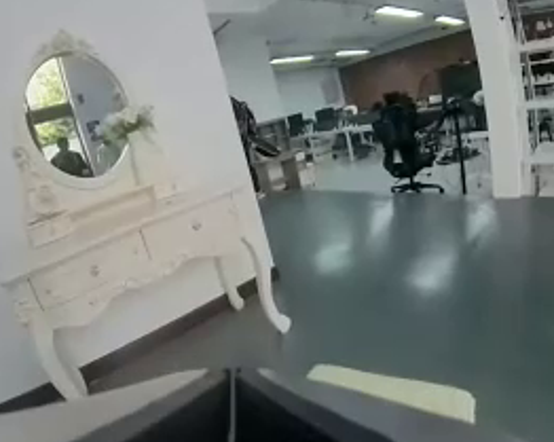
What is the distance between the camera and the dressing table at (x=121, y=254) in meters? Just the number. 0.98
Looking at this photo, would you say the spot at pixel (x=26, y=51) is nearer to the camera than the spot at pixel (x=191, y=144)? yep
How far does the spot at pixel (x=75, y=208) lie from the point of view of this shot in meters? Just the number. 1.13
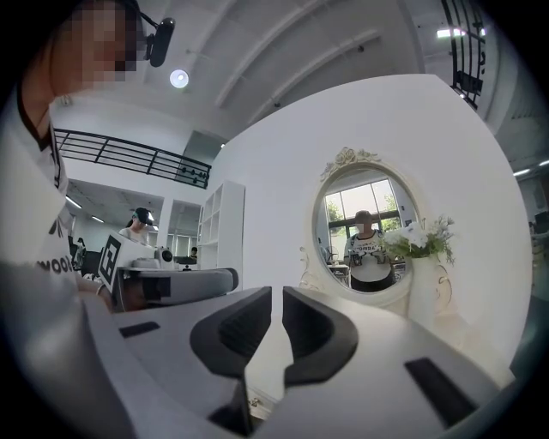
What is the distance between the camera and the spot at pixel (x=202, y=261) in meters? Just the number. 0.87
Looking at this photo, would you say the spot at pixel (x=253, y=149) is nearer to the camera than the spot at pixel (x=328, y=218)? nope
How far does the spot at pixel (x=308, y=153) lie from the point of view of this shot in meters? Just the number. 0.70
